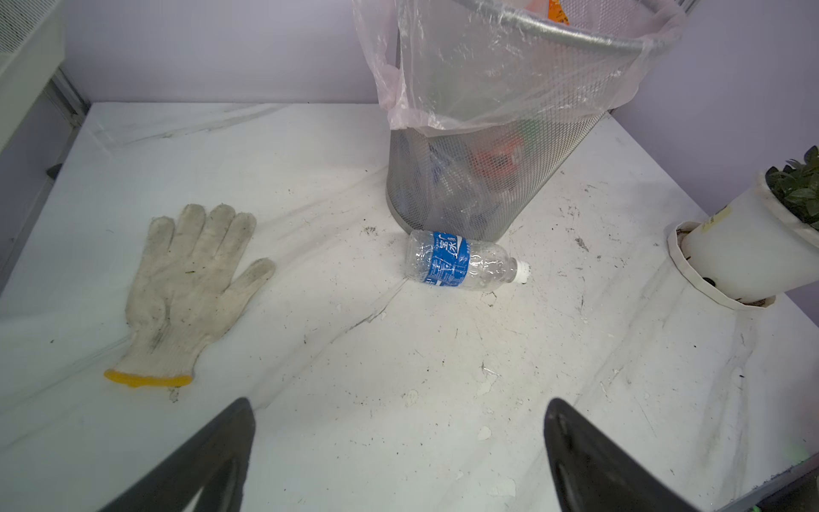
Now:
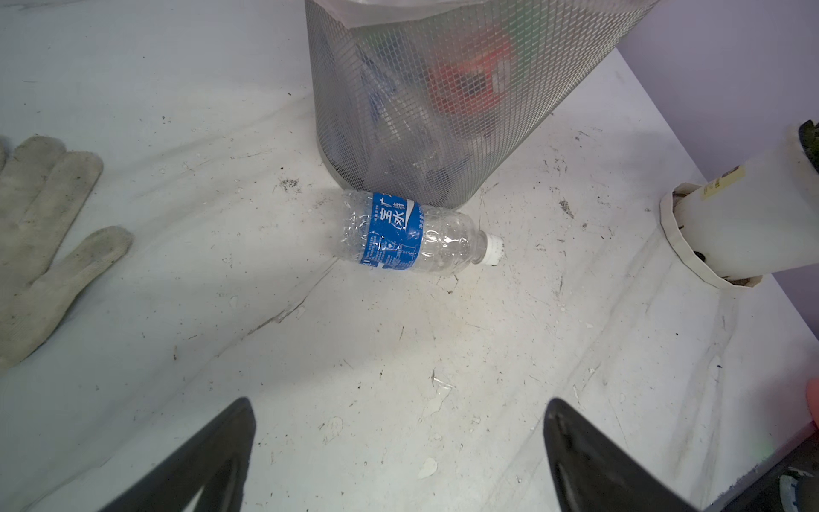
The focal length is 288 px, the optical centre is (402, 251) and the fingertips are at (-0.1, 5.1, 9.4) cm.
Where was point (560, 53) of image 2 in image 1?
[550, 142]
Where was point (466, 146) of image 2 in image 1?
[497, 197]
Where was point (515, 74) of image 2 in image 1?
[525, 154]
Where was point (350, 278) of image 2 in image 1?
[416, 293]
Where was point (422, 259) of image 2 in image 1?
[469, 276]
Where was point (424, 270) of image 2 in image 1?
[470, 288]
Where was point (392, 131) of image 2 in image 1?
[448, 190]
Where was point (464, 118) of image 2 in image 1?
[495, 180]
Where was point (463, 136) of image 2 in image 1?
[495, 190]
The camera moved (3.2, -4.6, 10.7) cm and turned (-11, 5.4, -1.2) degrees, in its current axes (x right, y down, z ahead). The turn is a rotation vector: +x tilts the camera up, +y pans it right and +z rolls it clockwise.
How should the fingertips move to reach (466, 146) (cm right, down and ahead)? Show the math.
Match in image 1: (497, 197)
Lens distortion: small
Corrected for the turn = (497, 197) rotated by (11, -5.4, 1.2) degrees = (474, 141)
Parallax in x = 474 − 466 = 8 px, too small to triangulate
Depth by eye ≈ 21.2 cm
Right of the camera ≈ 4.7 cm
Down from the camera ≈ -7.2 cm
From the fingertips = (right, down, depth) − fingertips = (4.7, -7.2, 21.2) − (-0.1, 5.1, 9.4) = (4.8, -12.3, 11.8) cm
Would the fingertips close on that exact spot? no
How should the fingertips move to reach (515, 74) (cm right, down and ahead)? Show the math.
Match in image 1: (525, 154)
Lens distortion: small
Corrected for the turn = (525, 154) rotated by (11, -5.4, 1.2) degrees = (506, 95)
Parallax in y = 95 − 74 = 21 px
Pixels from centre = 95 − 251 = -156 px
Depth = (focal length × move down − pixels from centre × move ahead) / parallax = (288 × (-4.6) − (-156) × 10.7) / 21 = (-1324.8 − (-1669.2)) / 21 = 344.4 / 21 = 16.4 cm
Right of the camera ≈ 6.5 cm
Down from the camera ≈ -9.4 cm
From the fingertips = (right, down, depth) − fingertips = (6.5, -9.4, 16.4) − (-0.1, 5.1, 9.4) = (6.6, -14.5, 7.0) cm
Would the fingertips close on that exact spot? no
